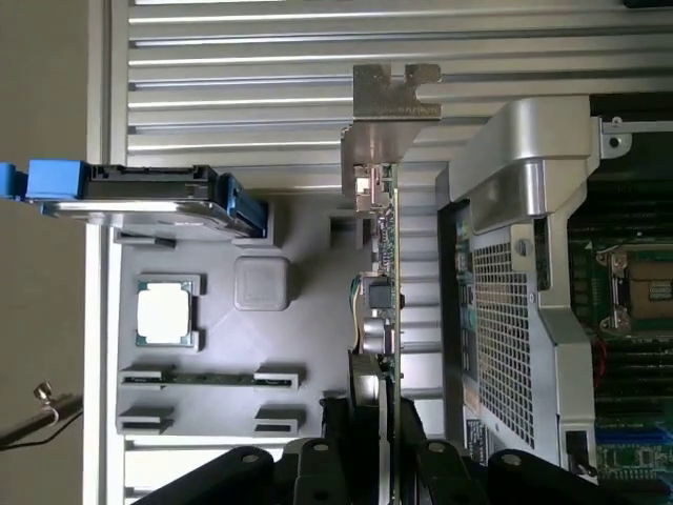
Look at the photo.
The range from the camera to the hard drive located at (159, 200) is 21 centimetres.
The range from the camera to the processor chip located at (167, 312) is 34 centimetres.
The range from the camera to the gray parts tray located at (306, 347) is 36 centimetres.
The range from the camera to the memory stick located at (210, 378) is 34 centimetres.
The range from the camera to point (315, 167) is 37 centimetres.
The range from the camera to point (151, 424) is 33 centimetres.
